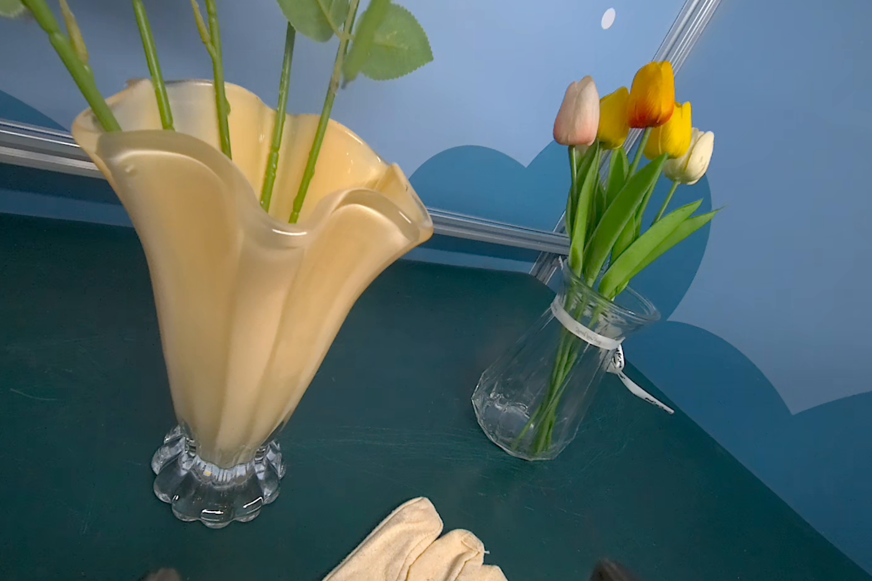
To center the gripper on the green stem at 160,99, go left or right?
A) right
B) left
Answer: B) left
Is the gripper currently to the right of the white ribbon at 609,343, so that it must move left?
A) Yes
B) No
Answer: B) No
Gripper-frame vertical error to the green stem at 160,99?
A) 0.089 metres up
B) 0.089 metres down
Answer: A) 0.089 metres up
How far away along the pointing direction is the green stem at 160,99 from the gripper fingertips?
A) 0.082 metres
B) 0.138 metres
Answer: B) 0.138 metres
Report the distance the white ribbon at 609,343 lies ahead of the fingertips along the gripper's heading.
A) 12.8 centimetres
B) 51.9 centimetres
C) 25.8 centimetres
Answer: C) 25.8 centimetres
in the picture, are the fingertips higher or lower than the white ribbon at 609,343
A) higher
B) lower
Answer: B) lower
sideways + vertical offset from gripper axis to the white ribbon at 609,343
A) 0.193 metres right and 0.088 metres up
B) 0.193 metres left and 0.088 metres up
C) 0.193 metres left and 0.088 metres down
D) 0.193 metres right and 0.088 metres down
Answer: D) 0.193 metres right and 0.088 metres down
